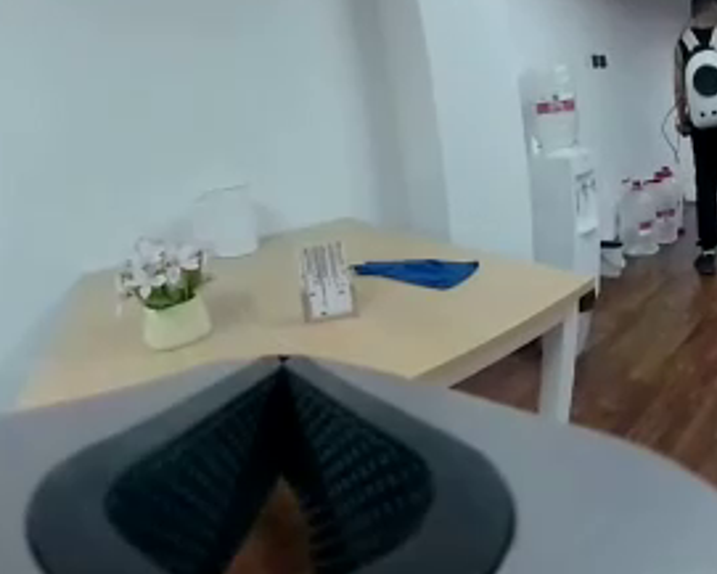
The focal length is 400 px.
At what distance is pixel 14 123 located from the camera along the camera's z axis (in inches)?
34.95

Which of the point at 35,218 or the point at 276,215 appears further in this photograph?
the point at 276,215

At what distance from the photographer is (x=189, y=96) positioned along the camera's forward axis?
1.146 metres

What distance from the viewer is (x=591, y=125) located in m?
2.331

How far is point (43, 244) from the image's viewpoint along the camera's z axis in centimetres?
105.6

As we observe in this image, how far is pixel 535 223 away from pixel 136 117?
75.55 inches

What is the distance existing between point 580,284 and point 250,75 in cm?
119.0

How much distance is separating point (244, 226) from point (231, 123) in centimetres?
38.8

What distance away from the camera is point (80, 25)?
0.886 m

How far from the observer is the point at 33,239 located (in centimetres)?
103.4

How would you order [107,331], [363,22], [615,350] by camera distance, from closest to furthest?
1. [107,331]
2. [363,22]
3. [615,350]

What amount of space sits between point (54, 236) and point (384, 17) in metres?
1.520

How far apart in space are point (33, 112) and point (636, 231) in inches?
130.55

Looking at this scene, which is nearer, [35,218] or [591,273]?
[35,218]

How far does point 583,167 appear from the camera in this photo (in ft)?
6.079

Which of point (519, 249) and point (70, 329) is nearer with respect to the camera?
point (70, 329)

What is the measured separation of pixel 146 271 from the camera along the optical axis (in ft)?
1.959

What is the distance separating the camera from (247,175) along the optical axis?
1336mm

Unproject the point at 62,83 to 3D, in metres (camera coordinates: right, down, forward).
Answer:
(-0.936, -0.600, 0.924)

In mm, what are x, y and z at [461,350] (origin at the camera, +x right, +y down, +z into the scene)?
(149, 94, 605)

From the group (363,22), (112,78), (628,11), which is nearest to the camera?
(112,78)

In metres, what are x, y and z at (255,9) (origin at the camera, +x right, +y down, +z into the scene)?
(-0.349, -0.984, 1.157)

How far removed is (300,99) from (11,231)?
1124 millimetres
